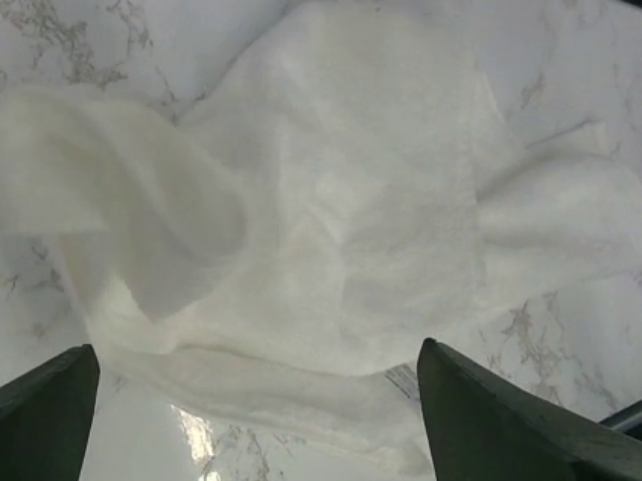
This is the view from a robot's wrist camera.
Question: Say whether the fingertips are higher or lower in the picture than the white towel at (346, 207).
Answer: lower

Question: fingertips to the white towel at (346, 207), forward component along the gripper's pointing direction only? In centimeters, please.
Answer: 20.4 cm

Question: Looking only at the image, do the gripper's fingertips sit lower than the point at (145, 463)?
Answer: no

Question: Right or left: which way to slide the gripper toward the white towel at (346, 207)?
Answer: right

